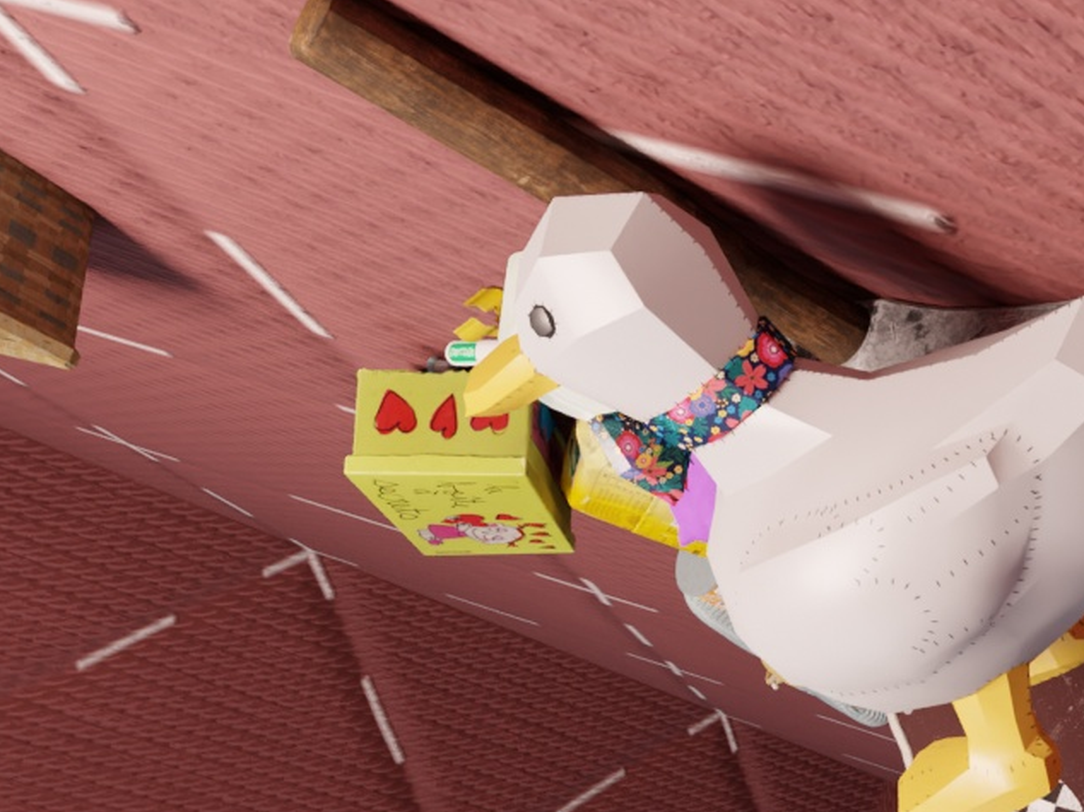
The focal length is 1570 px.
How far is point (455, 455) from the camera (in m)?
1.048
